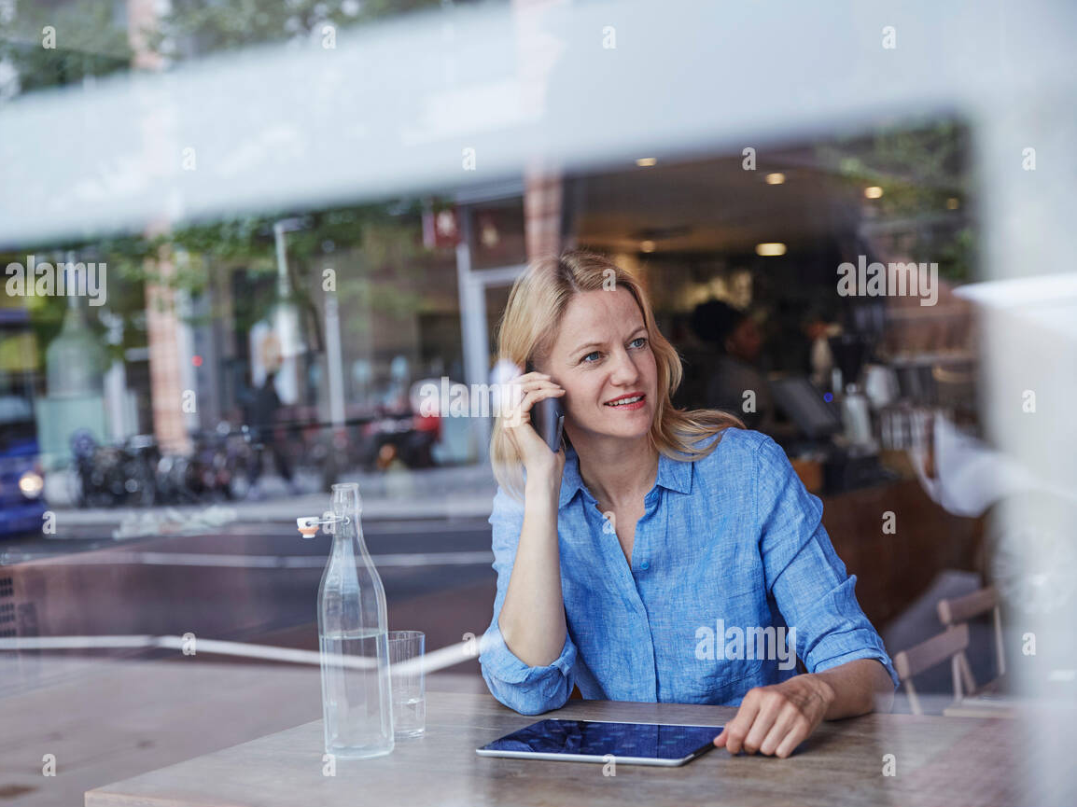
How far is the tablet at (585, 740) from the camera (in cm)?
146.3
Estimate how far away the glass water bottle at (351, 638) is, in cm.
155.8
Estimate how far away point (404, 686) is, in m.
1.621
